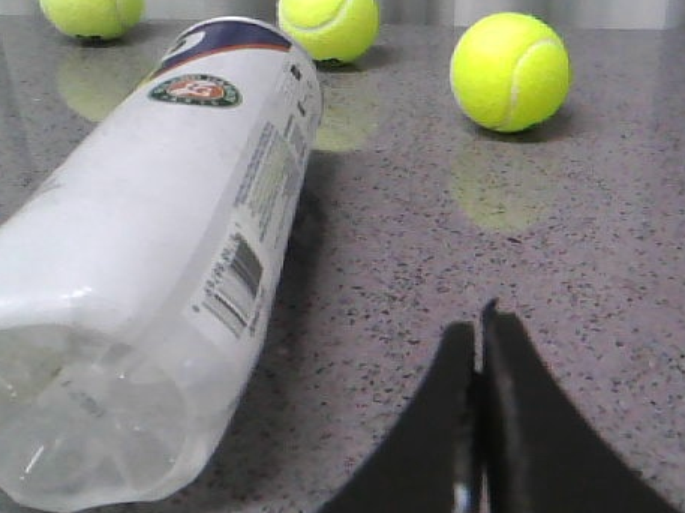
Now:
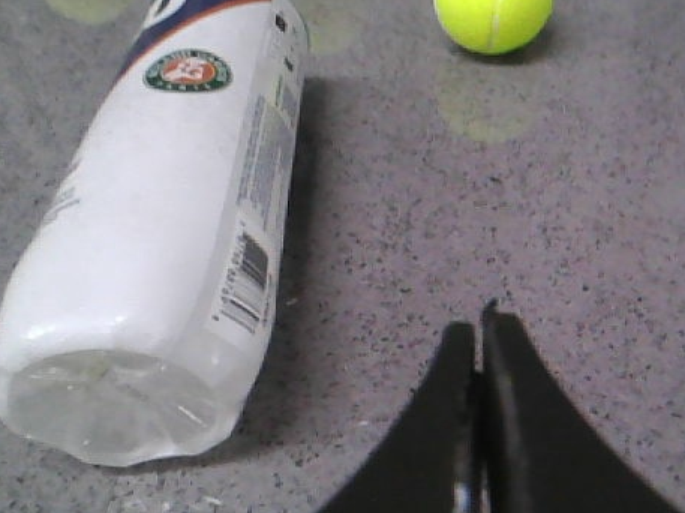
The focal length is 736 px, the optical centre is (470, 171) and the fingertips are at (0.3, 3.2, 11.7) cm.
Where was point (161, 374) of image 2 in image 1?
[124, 370]
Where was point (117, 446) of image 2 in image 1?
[61, 482]
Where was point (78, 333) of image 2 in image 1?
[36, 304]
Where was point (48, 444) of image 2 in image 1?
out of view
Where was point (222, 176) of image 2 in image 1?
[220, 178]
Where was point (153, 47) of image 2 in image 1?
[163, 72]
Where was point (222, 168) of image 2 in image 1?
[221, 171]
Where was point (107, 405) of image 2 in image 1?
[55, 420]
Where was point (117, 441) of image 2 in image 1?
[62, 475]
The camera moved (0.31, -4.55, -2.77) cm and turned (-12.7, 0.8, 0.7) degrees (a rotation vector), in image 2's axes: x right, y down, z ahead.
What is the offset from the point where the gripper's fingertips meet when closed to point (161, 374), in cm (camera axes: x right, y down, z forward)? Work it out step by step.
Match in image 1: (124, 370)
Lens distortion: small
Corrected for the turn = (124, 370) rotated by (12.7, -0.8, -0.7) degrees = (125, 207)
Disparity in y = 207 - 374 = -167 px
Pixels from centre = 207 - 171 = 36 px
Depth = (focal length × move down - pixels from centre × move ahead) / disparity = (736 × (-4.55) - 36 × (-2.77)) / (-167) = (-3348.8 - (-99.72)) / (-167) = -3249.08 / (-167) = 19.5 cm
Right of the camera = (x - centre x) × depth / focal length = (161 - 470) × 19.5 / 736 = -8.2 cm
Down from the camera = (y - centre y) × depth / focal length = (374 - 171) × 19.5 / 736 = 5.4 cm
Offset = (right, down, depth) - fingertips = (-8.2, 5.4, 19.5) - (0.3, 3.2, 11.7) = (-8.5, 2.2, 7.8) cm
Between the fingers? no
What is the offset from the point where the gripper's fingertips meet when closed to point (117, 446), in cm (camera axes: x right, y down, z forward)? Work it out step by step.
Match in image 1: (61, 482)
Lens distortion: small
Corrected for the turn = (61, 482) rotated by (12.7, -0.8, -0.7) degrees = (77, 310)
Disparity in y = 310 - 446 = -136 px
Pixels from centre = 310 - 171 = 139 px
Depth = (focal length × move down - pixels from centre × move ahead) / disparity = (736 × (-4.55) - 139 × (-2.77)) / (-136) = (-3348.8 - (-385.03)) / (-136) = -2963.77 / (-136) = 21.8 cm
Right of the camera ≈ -10.3 cm
Down from the camera ≈ 8.0 cm
Offset = (right, down, depth) - fingertips = (-10.3, 8.0, 21.8) - (0.3, 3.2, 11.7) = (-10.6, 4.8, 10.1) cm
Between the fingers? no
